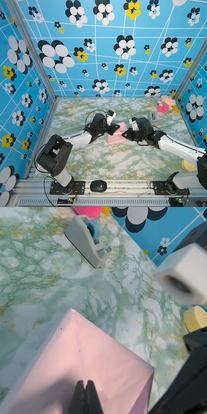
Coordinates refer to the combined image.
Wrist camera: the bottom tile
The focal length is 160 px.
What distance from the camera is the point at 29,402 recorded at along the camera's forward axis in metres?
0.080

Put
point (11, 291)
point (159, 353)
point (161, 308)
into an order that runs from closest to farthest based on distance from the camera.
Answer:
1. point (11, 291)
2. point (159, 353)
3. point (161, 308)

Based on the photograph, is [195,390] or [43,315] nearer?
[195,390]

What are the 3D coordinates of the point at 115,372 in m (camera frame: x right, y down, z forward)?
(0.007, 0.040, 0.119)

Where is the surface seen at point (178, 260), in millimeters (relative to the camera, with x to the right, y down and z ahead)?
(45, -29, 102)

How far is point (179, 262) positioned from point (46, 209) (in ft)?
1.265

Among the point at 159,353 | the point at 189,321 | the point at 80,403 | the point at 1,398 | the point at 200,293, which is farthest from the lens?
the point at 189,321

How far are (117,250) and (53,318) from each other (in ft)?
1.032

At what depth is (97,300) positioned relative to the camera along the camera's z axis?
331 millimetres

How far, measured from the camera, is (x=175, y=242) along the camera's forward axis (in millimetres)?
579

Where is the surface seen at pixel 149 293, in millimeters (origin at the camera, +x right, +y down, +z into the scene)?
(124, -47, 467)

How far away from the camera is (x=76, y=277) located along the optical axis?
0.324 metres

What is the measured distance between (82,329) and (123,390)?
0.047 metres

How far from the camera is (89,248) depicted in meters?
0.354

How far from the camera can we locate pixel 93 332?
123 mm

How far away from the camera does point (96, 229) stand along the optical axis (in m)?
0.344

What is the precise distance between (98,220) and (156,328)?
13.78 inches

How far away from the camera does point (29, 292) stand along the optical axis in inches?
9.70

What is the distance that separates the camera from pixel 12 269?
246 mm

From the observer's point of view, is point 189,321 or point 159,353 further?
point 189,321

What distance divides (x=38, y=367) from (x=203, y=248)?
0.114 metres

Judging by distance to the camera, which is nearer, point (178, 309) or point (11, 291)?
point (11, 291)

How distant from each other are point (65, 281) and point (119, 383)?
229 mm
